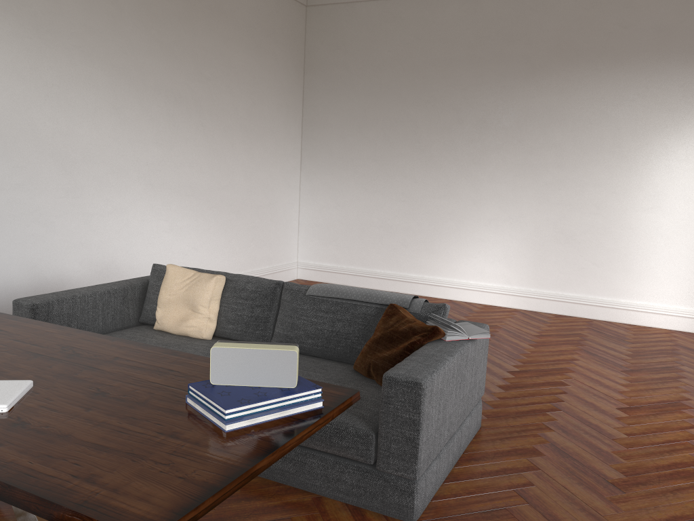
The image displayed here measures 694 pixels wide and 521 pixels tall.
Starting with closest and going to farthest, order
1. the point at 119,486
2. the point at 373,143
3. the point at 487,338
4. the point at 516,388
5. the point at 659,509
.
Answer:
the point at 119,486 → the point at 659,509 → the point at 487,338 → the point at 516,388 → the point at 373,143

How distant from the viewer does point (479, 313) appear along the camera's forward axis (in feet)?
22.5

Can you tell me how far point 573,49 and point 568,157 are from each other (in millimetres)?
1166

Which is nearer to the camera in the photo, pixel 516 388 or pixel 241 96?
pixel 516 388

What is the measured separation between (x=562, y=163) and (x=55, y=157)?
519 cm

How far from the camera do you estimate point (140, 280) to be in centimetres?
439

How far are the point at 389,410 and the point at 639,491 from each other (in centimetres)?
142

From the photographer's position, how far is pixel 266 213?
25.1 ft

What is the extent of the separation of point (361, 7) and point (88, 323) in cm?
555

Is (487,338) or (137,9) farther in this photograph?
(137,9)

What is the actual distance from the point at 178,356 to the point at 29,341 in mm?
644

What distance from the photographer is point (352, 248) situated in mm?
8087

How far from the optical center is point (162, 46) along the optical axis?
574cm

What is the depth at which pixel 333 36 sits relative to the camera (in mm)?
7828

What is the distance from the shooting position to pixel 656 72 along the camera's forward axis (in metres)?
6.29

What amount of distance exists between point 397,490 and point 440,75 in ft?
19.0

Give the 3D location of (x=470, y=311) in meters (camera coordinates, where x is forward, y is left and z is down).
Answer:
(6.96, -1.43, 0.43)

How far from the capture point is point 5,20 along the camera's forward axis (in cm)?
434

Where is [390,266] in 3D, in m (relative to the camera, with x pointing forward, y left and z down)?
(7.88, -0.56, -0.10)

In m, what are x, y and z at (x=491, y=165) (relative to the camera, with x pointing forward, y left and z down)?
(7.15, -1.71, -1.29)

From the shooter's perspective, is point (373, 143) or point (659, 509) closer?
point (659, 509)

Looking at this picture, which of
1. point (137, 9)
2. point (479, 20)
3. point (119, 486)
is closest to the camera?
point (119, 486)

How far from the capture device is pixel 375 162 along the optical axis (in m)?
7.79
